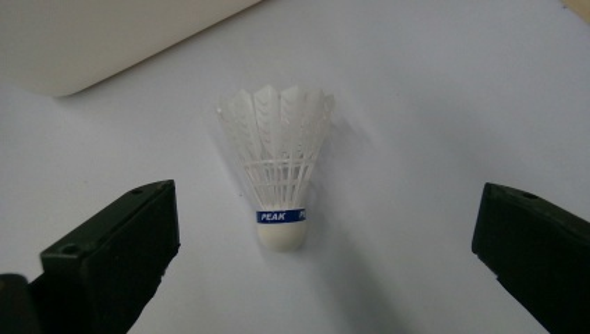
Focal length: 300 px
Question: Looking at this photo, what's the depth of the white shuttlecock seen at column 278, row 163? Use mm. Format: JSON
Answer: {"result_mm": 145}

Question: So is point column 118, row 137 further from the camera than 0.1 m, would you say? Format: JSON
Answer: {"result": true}

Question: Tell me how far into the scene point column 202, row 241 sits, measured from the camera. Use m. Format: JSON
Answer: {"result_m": 0.175}

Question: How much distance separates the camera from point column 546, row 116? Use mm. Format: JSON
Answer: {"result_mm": 178}

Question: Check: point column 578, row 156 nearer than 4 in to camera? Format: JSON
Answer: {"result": false}

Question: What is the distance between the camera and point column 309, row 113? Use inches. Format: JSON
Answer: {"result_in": 5.5}

